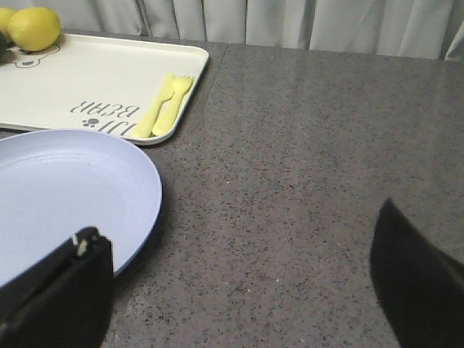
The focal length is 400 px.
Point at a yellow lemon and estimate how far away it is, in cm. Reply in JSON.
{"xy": [33, 28], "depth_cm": 62.7}
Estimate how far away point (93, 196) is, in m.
0.401
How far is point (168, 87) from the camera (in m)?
0.568
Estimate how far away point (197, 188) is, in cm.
41.9
